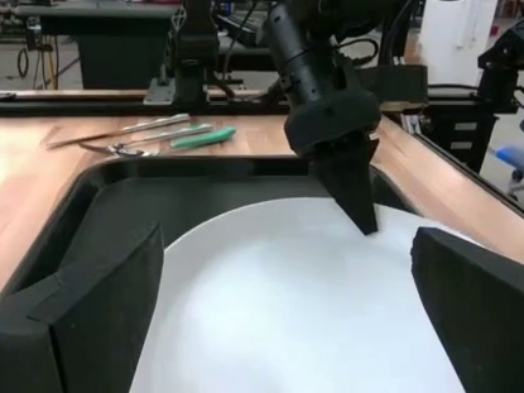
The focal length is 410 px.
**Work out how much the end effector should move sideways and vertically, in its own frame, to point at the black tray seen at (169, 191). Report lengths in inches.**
left 4.3 inches / down 5.4 inches

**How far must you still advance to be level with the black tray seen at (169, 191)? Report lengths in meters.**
0.358 meters

